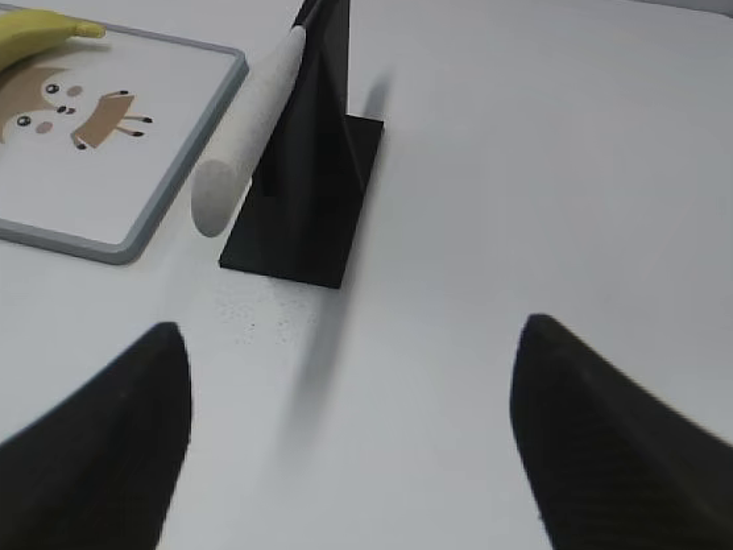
The estimated depth of the point at 513,215 from the camera is 0.45 m.
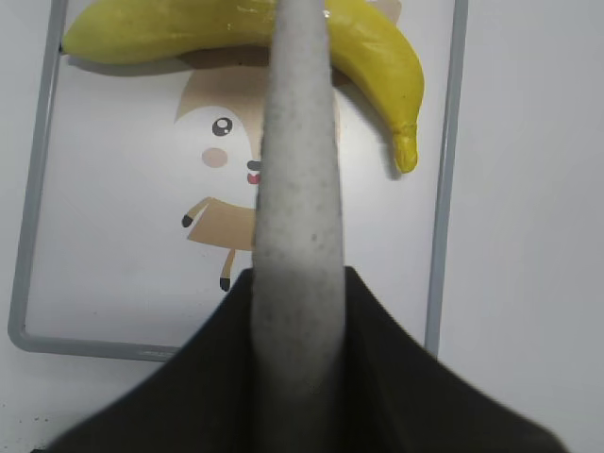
The estimated depth of the point at 65,40 from the camera is 0.23 m.
